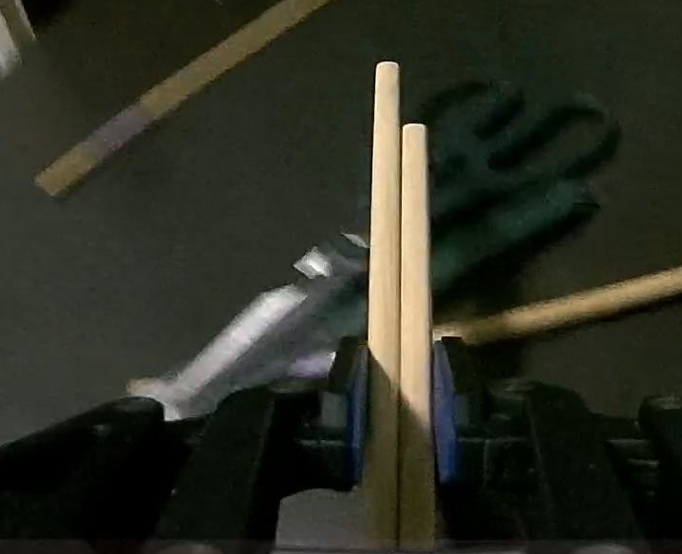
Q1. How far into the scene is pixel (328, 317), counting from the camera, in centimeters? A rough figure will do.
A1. Around 22 centimeters.

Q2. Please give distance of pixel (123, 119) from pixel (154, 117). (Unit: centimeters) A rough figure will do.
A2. About 2 centimeters.

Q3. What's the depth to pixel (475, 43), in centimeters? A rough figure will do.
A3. About 34 centimeters.

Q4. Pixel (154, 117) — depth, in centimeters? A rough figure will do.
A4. Estimated at 36 centimeters.

